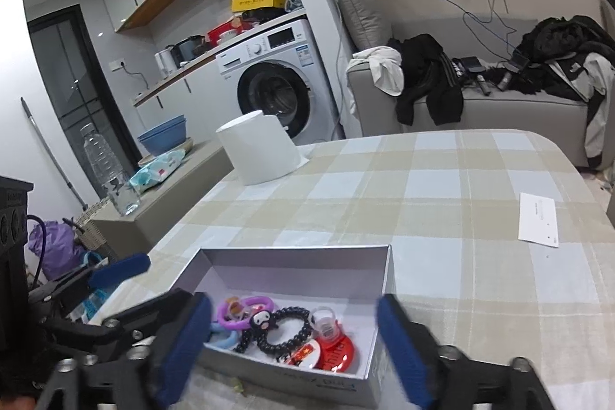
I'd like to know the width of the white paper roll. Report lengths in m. 0.116
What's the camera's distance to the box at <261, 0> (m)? 1.120
